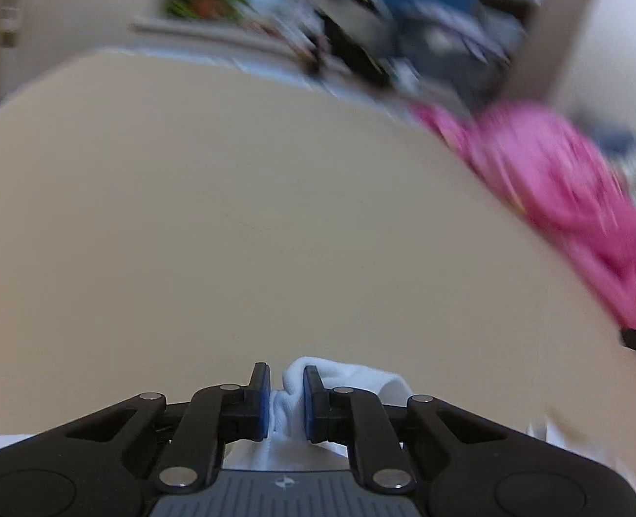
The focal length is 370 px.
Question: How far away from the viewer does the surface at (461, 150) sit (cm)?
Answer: 114.1

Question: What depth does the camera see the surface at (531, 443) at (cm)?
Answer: 6.3

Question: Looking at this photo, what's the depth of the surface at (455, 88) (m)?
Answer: 1.784

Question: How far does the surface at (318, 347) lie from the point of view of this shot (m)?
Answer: 0.297

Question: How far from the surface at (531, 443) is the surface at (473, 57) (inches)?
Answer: 84.2

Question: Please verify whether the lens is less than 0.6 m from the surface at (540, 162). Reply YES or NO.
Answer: NO

